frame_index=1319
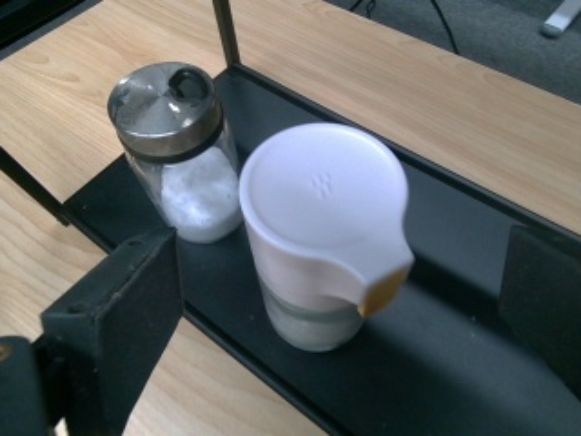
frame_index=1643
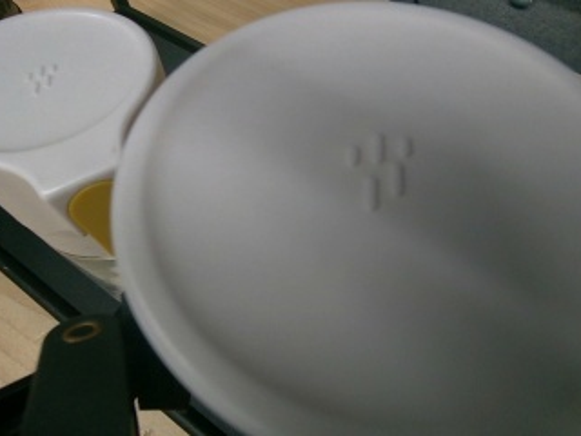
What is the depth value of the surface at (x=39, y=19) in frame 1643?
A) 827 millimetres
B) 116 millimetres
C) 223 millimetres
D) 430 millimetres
B
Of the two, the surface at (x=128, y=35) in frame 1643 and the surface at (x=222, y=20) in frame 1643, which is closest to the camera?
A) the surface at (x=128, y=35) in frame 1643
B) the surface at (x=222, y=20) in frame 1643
A
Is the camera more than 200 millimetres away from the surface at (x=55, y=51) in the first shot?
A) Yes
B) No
A
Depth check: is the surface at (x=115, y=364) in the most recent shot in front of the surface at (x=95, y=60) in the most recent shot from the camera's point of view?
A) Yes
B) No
A
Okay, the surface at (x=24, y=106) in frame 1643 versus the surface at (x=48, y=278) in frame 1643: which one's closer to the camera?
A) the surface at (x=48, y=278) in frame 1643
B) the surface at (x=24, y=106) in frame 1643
B
